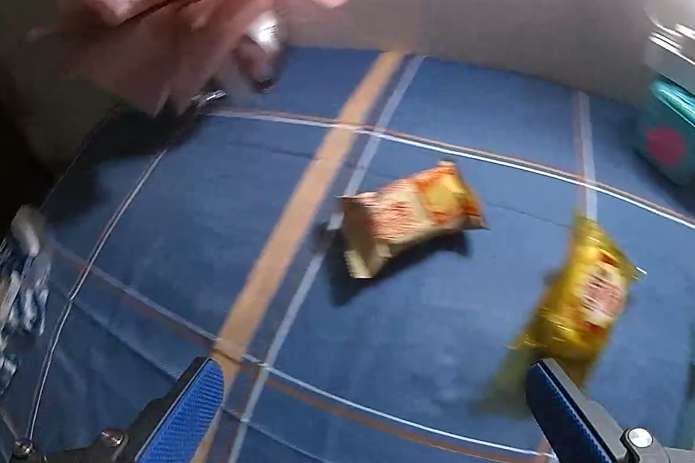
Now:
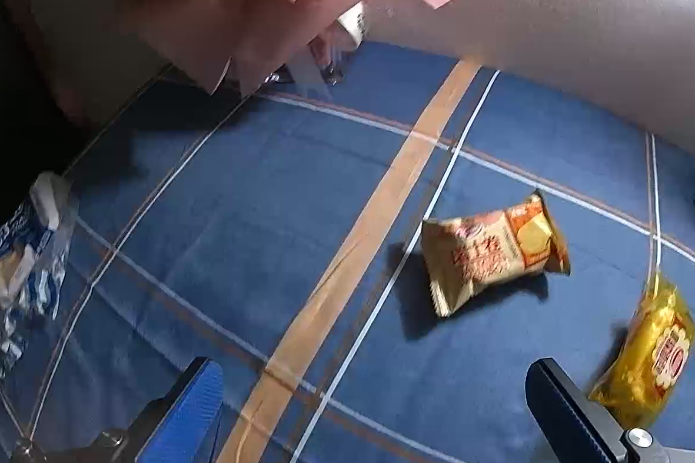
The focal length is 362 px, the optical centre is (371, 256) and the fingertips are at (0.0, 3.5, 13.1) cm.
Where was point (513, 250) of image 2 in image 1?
[422, 211]
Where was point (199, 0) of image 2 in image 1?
[134, 36]
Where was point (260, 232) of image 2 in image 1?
[206, 231]
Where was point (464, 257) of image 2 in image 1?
[373, 223]
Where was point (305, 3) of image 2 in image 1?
[216, 27]
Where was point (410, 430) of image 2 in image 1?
[345, 391]
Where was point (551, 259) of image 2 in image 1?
[468, 217]
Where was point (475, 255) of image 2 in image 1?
[386, 220]
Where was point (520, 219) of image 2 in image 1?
[426, 182]
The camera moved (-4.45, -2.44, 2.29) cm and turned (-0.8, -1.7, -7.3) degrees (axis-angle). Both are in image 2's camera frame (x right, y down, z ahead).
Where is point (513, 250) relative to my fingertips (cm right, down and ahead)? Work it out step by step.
Same point in image 1: (422, 211)
Lens distortion: too large to triangulate
Depth by eye ≈ 21.4 cm
Right of the camera ≈ 8.9 cm
Down from the camera ≈ -0.4 cm
From the fingertips = (right, down, depth) - fingertips = (8.9, -0.4, 21.4) - (0.0, 3.5, 13.1) = (8.9, -3.9, 8.3) cm
Would closing now pinch that exact spot? no
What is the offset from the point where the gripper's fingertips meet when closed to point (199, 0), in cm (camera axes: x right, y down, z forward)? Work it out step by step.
Same point in image 1: (134, 36)
Lens distortion: too large to triangulate
Depth by eye ≈ 19.2 cm
Right of the camera ≈ -12.5 cm
Down from the camera ≈ -18.7 cm
From the fingertips = (right, down, depth) - fingertips = (-12.5, -18.7, 19.2) - (0.0, 3.5, 13.1) = (-12.5, -22.2, 6.1) cm
Would closing now pinch that exact spot? no
